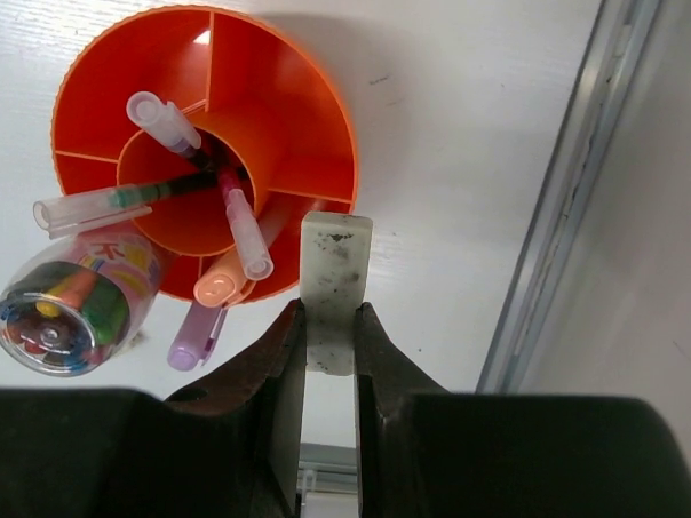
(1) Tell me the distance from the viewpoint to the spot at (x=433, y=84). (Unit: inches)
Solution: 11.1 in
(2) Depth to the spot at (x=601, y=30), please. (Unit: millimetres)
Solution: 272 mm
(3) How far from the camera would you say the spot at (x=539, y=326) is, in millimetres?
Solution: 368 mm
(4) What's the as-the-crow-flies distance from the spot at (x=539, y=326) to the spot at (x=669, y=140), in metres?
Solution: 0.166 m
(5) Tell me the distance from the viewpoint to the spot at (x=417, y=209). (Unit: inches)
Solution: 12.6 in
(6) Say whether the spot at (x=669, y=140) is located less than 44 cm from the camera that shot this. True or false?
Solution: true
